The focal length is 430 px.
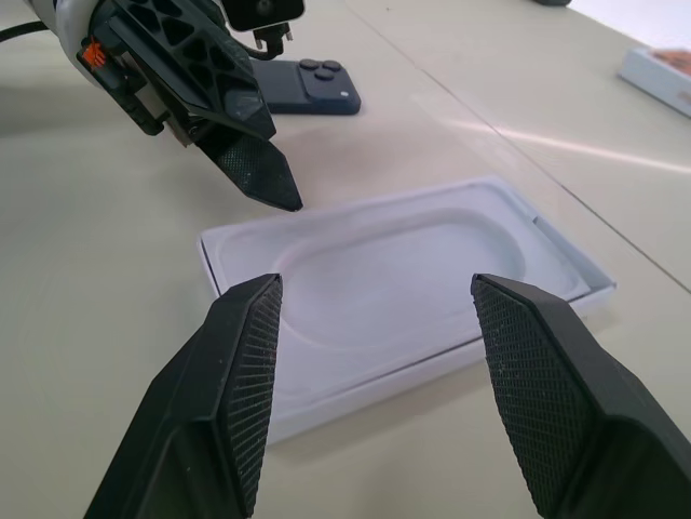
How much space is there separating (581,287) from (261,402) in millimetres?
200

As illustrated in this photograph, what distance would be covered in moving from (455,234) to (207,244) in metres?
0.133

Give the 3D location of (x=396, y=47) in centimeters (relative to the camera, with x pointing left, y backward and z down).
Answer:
(-6.1, -44.9, -22.5)

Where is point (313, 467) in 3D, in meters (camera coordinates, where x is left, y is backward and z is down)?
(0.009, -0.142, 0.070)

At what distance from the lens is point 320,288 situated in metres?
0.196

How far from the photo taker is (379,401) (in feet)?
0.530

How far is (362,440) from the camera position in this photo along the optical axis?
15.1 centimetres

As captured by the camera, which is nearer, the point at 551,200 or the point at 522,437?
the point at 522,437

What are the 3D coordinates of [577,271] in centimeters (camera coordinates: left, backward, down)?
(-12.8, -22.8, 0.7)

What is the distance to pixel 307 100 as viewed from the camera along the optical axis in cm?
32.1

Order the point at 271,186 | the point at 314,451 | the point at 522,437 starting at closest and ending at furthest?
the point at 522,437
the point at 314,451
the point at 271,186

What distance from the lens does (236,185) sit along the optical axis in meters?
0.206

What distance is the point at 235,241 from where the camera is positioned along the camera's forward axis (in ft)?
0.654

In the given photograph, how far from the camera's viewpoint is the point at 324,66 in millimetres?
360

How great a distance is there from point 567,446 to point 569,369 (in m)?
0.011

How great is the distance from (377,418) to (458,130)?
25.6cm

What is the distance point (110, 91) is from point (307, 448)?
157mm

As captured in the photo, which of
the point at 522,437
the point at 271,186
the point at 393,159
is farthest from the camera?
the point at 393,159

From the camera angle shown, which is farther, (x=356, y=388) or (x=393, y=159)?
(x=393, y=159)

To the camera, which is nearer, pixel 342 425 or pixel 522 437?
pixel 522 437

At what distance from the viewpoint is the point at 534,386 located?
0.232ft

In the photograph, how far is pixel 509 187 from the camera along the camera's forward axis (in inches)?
10.64

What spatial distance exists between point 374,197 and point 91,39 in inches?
5.93
